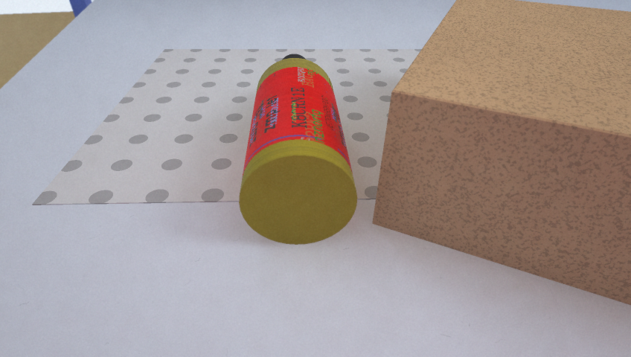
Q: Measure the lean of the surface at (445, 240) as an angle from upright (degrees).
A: About 0°.
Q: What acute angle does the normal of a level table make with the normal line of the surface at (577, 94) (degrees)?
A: About 0°.
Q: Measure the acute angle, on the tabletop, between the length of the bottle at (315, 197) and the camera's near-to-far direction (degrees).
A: About 4°.
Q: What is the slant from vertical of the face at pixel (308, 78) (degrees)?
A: About 73°.
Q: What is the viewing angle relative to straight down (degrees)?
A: About 53°.
